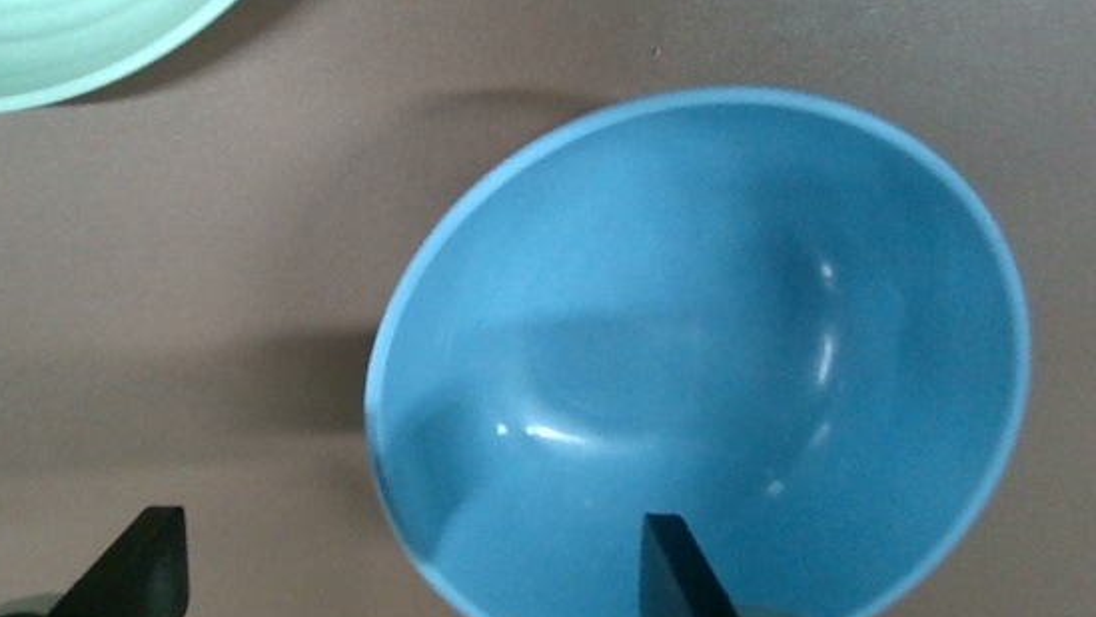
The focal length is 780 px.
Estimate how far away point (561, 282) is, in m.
0.200
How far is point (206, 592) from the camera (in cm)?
23.4
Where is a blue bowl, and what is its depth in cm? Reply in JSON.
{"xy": [717, 354], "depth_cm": 20.5}
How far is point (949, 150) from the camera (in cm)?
20.0
